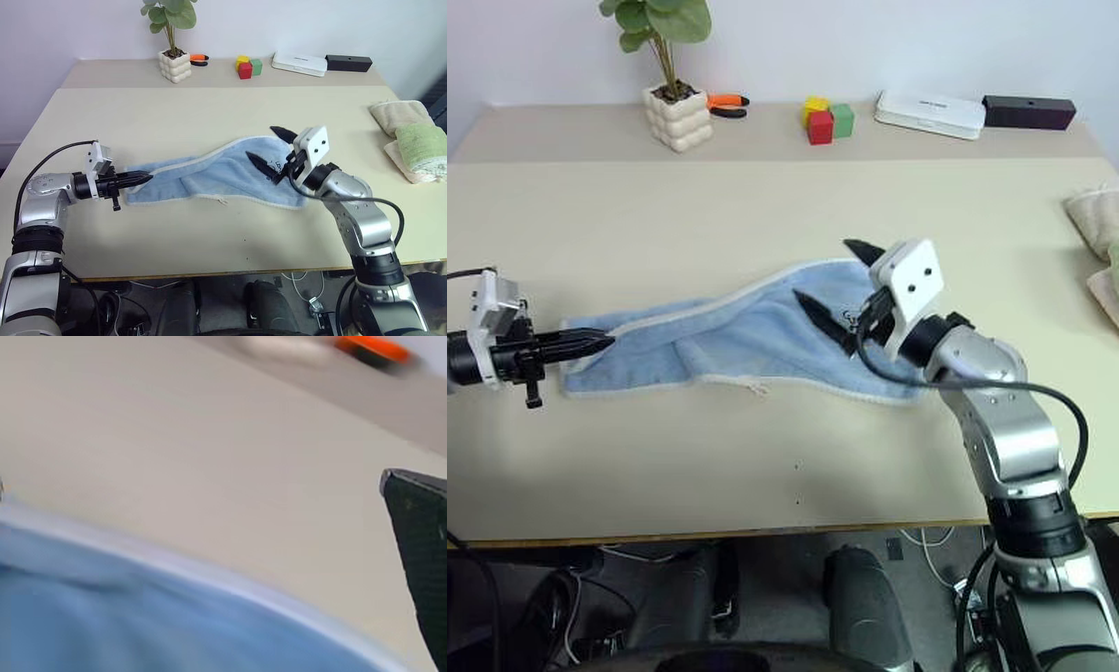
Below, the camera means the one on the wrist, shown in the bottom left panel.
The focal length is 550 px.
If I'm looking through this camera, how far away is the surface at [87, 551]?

25.4 cm

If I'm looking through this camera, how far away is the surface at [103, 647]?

21.1 cm

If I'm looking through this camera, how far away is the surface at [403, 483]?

10.0 cm

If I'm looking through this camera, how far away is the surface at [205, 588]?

25.7 cm

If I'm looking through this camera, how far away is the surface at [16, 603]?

21.4 cm

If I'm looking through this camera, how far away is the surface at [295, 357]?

57.4 cm

